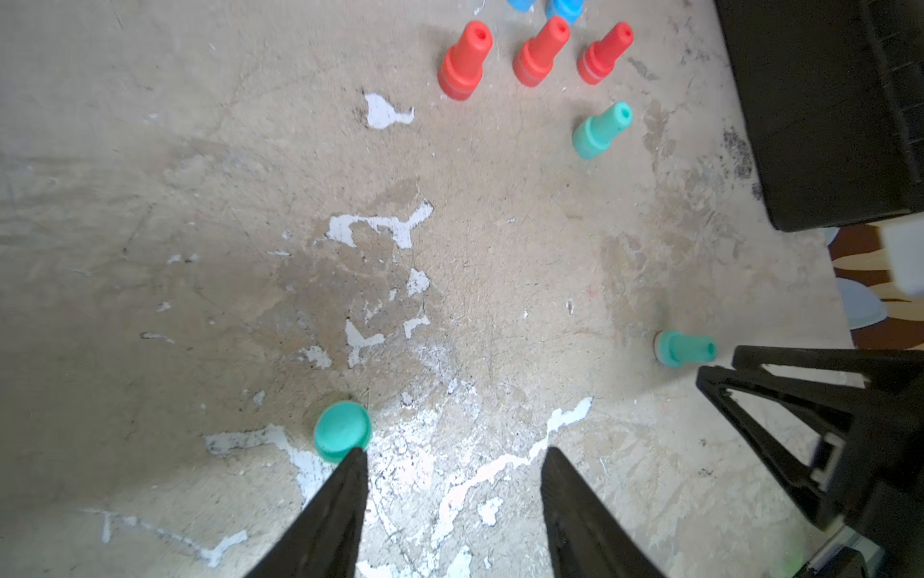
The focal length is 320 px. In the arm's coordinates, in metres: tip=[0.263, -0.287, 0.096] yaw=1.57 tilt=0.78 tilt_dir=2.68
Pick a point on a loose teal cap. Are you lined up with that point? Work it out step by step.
Loose teal cap: at (343, 431)
Where the gripper would land if lowered vertically: (394, 419)
Offset right in the picture ≈ -0.026 m
Offset up in the picture ≈ -0.003 m
Picture right, in the arm's axes = (cos(yaw), sin(yaw)) = (cos(1.57), sin(1.57)) = (0.001, 1.000)
Picture up, in the arm's axes = (-sin(yaw), cos(yaw)) = (-1.000, 0.001)
Move = offset right · picture right + offset up · picture up = -0.026 · (0.001, 1.000) + (-0.003) · (-1.000, 0.001) = (0.003, -0.026) m
New position = tip + move = (0.263, -0.287) + (0.003, -0.026) = (0.266, -0.313) m
Distance to move = √(0.003² + (-0.026)²) = 0.026 m
Lined up (within 0.02 m)? 0.026 ≥ 0.02, so no
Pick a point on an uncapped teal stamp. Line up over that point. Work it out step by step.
Uncapped teal stamp: at (682, 348)
Where the gripper would land if lowered vertically: (394, 419)
Offset right in the picture ≈ 0.205 m
Offset up in the picture ≈ 0.035 m
Picture right, in the arm's axes = (cos(yaw), sin(yaw)) = (cos(1.57), sin(1.57)) = (0.001, 1.000)
Picture up, in the arm's axes = (-sin(yaw), cos(yaw)) = (-1.000, 0.001)
Move = offset right · picture right + offset up · picture up = 0.205 · (0.001, 1.000) + 0.035 · (-1.000, 0.001) = (-0.035, 0.205) m
New position = tip + move = (0.263, -0.287) + (-0.035, 0.205) = (0.228, -0.082) m
Distance to move = √((-0.035)² + 0.205²) = 0.208 m
Lined up already (within 0.02 m)? 0.208 ≥ 0.02, so no
